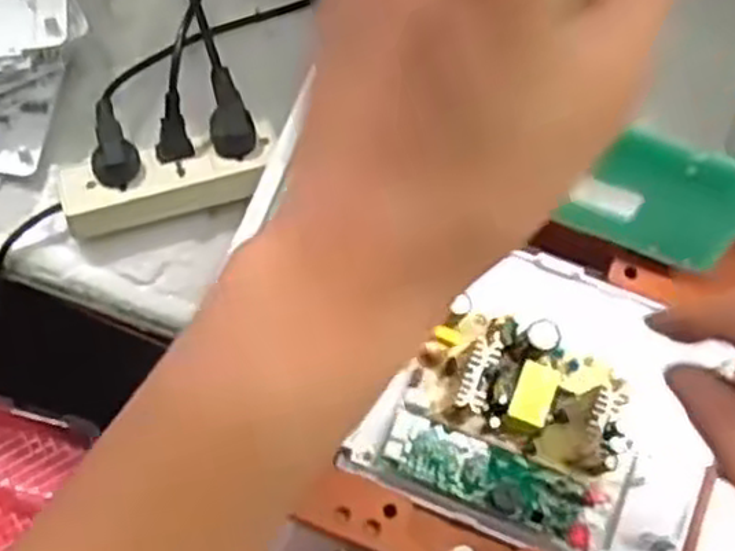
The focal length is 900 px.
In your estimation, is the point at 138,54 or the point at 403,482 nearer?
the point at 403,482

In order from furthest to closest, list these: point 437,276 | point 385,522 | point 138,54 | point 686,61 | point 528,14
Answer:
point 138,54, point 686,61, point 385,522, point 437,276, point 528,14

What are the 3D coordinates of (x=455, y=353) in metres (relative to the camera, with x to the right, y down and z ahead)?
(0.040, 0.038, 0.448)

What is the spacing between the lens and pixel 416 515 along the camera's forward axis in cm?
43.4

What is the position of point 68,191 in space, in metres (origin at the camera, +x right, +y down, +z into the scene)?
(-0.221, -0.063, 0.644)

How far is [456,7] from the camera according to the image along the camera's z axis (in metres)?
0.21

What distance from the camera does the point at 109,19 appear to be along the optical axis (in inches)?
28.72

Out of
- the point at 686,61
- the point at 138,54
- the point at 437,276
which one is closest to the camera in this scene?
the point at 437,276

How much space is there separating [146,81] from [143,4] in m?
0.07

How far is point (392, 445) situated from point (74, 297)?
337mm

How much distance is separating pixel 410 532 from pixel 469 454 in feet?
0.15

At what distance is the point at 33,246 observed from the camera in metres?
0.66

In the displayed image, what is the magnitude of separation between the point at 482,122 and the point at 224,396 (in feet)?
0.31

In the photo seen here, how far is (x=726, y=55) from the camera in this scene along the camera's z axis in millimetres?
609

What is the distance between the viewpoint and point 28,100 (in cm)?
66.4

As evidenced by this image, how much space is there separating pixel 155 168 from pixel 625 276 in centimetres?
34.1

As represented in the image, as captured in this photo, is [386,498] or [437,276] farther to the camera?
[386,498]

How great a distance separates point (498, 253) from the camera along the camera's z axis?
0.24 m

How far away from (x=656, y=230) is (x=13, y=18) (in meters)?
0.45

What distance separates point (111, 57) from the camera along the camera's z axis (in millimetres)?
721

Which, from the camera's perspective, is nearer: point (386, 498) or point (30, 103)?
point (386, 498)

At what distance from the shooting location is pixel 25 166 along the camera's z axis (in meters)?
0.67

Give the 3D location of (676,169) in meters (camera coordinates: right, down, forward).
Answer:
(0.137, -0.047, 0.458)
